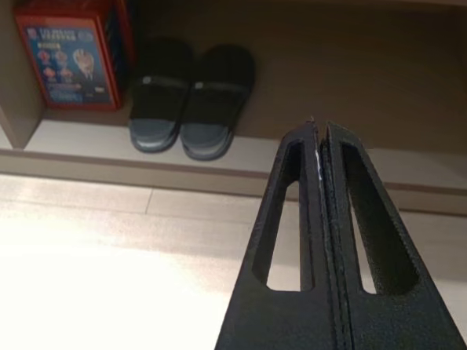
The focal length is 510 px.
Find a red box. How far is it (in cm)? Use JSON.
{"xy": [75, 32], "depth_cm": 80.3}
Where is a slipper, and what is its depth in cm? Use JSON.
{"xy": [226, 66], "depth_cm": 95.9}
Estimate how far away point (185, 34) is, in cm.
105.5
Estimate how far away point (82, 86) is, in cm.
88.1
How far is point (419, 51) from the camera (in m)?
1.041
